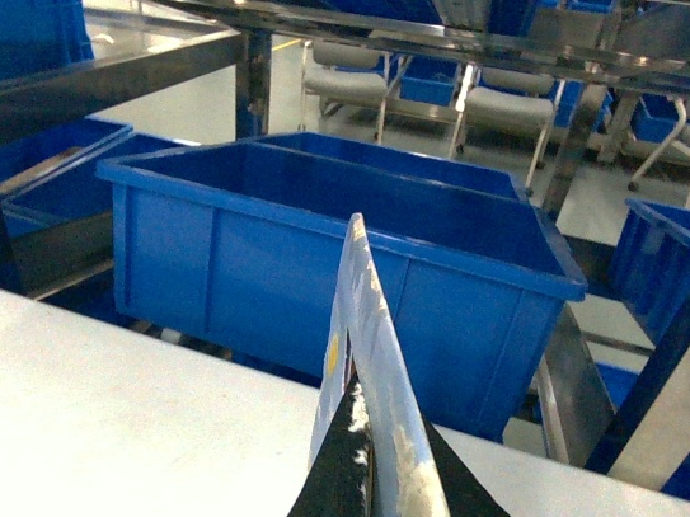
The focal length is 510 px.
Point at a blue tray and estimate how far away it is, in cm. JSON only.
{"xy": [230, 231], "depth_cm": 49.5}
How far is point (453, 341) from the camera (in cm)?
46.2
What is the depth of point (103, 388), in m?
0.421
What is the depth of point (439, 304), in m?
0.453
